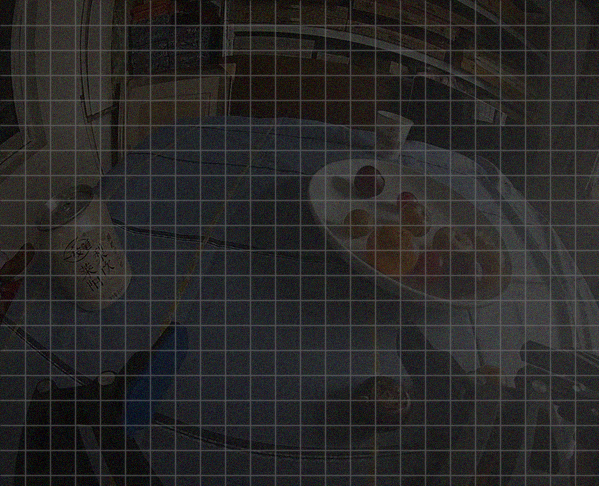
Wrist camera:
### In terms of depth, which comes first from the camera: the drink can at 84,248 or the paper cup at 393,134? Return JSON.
{"estimate": "drink can"}

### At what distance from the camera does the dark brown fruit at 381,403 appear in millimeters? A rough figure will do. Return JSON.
{"estimate_mm": 127}

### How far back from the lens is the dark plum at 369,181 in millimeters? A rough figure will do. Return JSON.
{"estimate_mm": 304}

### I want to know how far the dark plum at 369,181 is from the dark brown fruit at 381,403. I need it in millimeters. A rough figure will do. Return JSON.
{"estimate_mm": 250}

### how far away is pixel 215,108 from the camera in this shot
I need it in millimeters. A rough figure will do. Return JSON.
{"estimate_mm": 1077}

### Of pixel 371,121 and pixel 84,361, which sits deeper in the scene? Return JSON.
{"estimate": "pixel 371,121"}

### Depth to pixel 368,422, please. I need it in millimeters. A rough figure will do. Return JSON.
{"estimate_mm": 122}

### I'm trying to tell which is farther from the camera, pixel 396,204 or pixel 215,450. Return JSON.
{"estimate": "pixel 396,204"}

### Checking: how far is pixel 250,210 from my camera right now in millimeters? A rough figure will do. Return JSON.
{"estimate_mm": 282}

